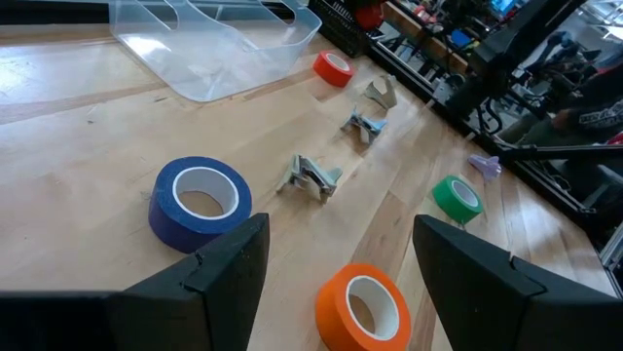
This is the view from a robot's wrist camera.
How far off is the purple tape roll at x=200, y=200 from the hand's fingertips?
14.8 centimetres.

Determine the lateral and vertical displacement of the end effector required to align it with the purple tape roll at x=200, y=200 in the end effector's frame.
9.2 centimetres left, 3.7 centimetres down.

